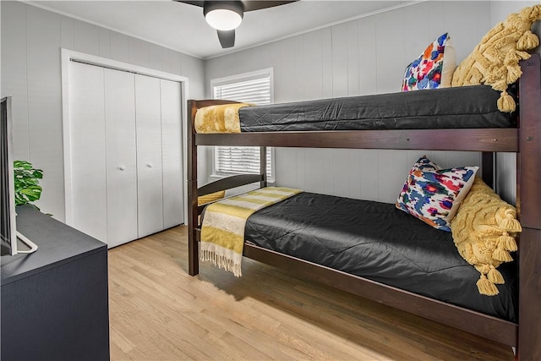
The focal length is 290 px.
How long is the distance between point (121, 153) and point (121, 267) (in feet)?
4.06

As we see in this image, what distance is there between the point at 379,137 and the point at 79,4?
8.88 ft

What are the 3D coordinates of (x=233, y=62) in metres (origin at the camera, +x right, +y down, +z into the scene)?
(-0.47, -1.50, 3.64)

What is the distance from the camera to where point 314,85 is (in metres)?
3.03

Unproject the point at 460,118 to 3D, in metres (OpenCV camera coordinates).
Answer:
(0.84, -0.27, 1.26)

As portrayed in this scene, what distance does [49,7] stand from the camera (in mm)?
2477

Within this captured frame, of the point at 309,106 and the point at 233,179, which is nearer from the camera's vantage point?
the point at 309,106

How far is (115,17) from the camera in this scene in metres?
2.67

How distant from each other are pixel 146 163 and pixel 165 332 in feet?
7.05

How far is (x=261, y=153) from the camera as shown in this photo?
10.8ft

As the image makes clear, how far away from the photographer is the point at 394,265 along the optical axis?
4.89 ft

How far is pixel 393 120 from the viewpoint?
144 cm

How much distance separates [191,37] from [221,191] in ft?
5.67

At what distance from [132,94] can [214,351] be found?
2765mm

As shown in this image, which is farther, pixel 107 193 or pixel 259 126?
pixel 107 193

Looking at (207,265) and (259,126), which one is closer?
(259,126)

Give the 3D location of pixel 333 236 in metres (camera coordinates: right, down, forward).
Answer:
(0.38, 0.34, 1.75)

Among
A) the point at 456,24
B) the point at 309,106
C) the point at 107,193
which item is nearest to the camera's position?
the point at 309,106

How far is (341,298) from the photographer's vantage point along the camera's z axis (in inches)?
83.5

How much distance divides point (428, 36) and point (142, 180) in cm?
323

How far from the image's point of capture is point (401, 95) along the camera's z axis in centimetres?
141

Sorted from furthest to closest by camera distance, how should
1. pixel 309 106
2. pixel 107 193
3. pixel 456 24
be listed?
1. pixel 107 193
2. pixel 456 24
3. pixel 309 106

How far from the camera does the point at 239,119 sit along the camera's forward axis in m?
2.08
